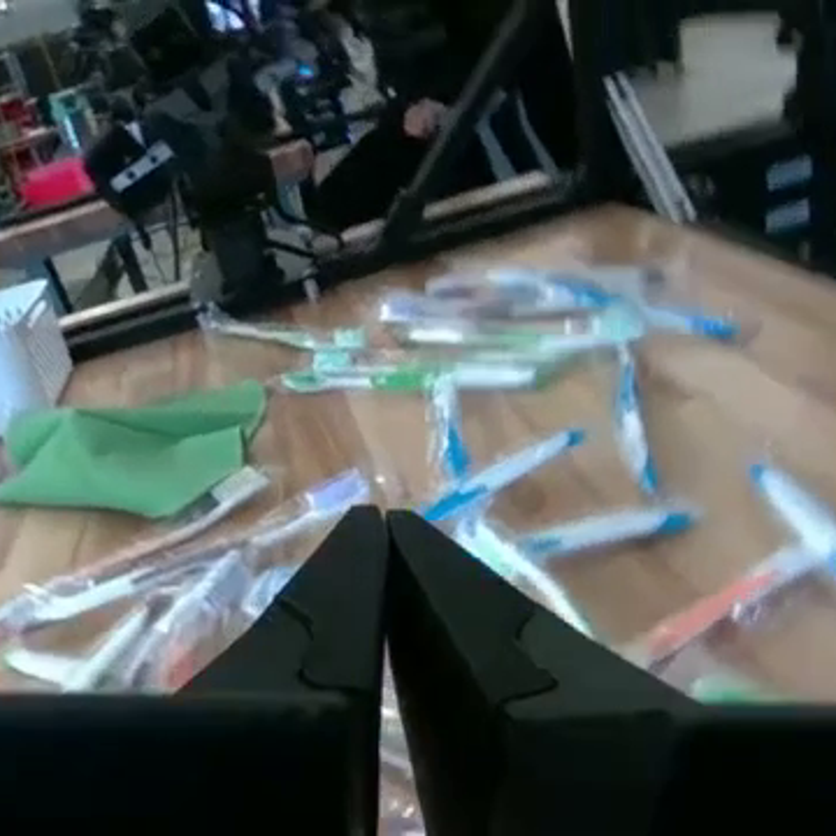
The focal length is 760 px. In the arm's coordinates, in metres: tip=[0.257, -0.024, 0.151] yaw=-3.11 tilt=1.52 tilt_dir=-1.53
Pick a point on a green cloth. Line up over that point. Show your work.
Green cloth: at (119, 460)
Spot straight below the gripper: below the image
Gap right in the image ≈ -0.166 m
Gap up in the image ≈ 0.328 m
Image right, in the arm's axes = (cos(yaw), sin(yaw)) = (cos(-3.11), sin(-3.11)) = (-1.000, -0.032)
Image up, in the arm's axes = (-sin(yaw), cos(yaw)) = (0.032, -1.000)
Move = gap right · image right + gap up · image up = -0.166 · (-1.000, -0.032) + 0.328 · (0.032, -1.000) = (0.176, -0.323) m
New position = tip + move = (0.257, -0.024) + (0.176, -0.323) = (0.433, -0.347) m
Distance to move = √(0.176² + (-0.323)²) = 0.368 m
Lined up before moving (within 0.02 m)? 0.368 ≥ 0.02, so no
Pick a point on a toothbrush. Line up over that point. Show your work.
Toothbrush: at (470, 491)
Spot straight below the gripper: below the image
Gap right in the image ≈ 0.034 m
Gap up in the image ≈ 0.239 m
Image right, in the arm's axes = (cos(yaw), sin(yaw)) = (cos(-3.11), sin(-3.11)) = (-1.000, -0.032)
Image up, in the arm's axes = (-sin(yaw), cos(yaw)) = (0.032, -1.000)
Move = gap right · image right + gap up · image up = 0.034 · (-1.000, -0.032) + 0.239 · (0.032, -1.000) = (-0.026, -0.240) m
New position = tip + move = (0.257, -0.024) + (-0.026, -0.240) = (0.231, -0.264) m
Distance to move = √((-0.026)² + (-0.240)²) = 0.241 m
Lined up before moving (within 0.02 m)? 0.241 ≥ 0.02, so no
